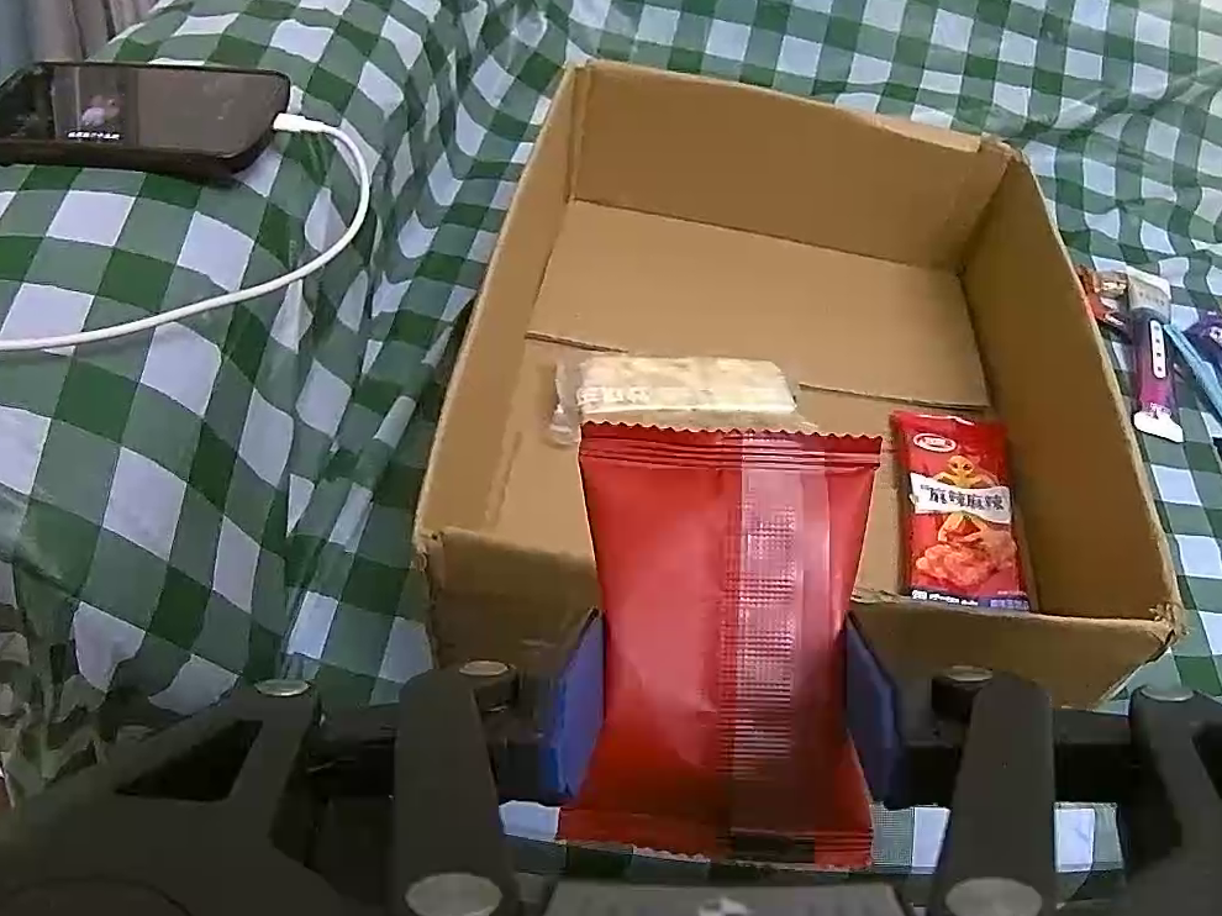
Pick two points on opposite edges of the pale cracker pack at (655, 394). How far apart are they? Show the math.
Real span ≈ 11.7 cm
Edge pixels: (556, 399), (796, 389)
Apparent span = √((796 - 556)² + (399 - 389)²) = 240 px
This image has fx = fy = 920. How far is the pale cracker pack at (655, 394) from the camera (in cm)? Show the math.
Depth = focal length × real span / apparent span = 920 × 11.7 / 240 = 44.9 cm
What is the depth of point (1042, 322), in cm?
45.9
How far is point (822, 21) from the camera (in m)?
0.70
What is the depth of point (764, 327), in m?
0.51
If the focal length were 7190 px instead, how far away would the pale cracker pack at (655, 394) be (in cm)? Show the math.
Depth = focal length × real span / apparent span = 7190 × 11.7 / 240 = 350.5 cm
